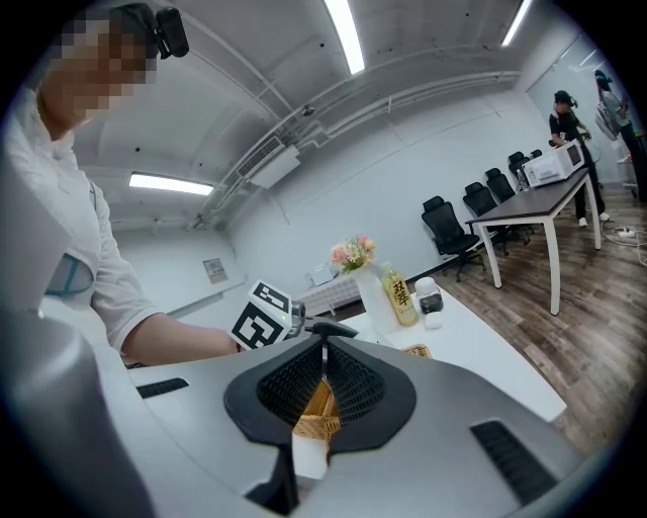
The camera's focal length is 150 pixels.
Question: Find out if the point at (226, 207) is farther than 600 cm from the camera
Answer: no

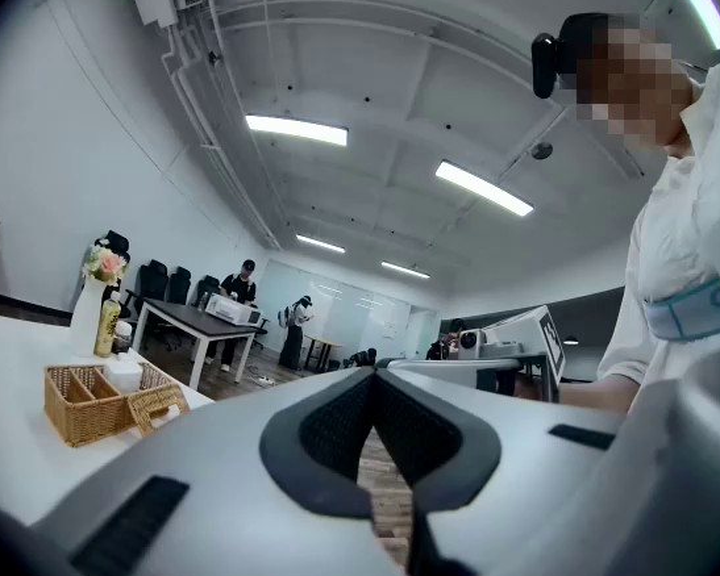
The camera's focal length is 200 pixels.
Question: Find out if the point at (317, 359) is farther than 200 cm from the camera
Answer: yes

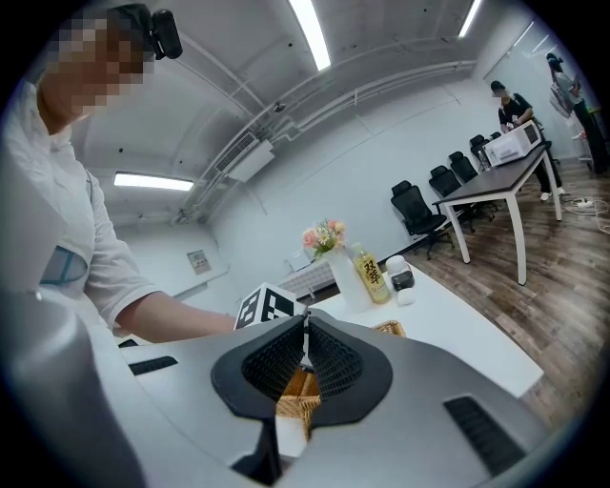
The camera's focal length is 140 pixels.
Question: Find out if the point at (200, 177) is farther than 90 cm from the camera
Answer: yes

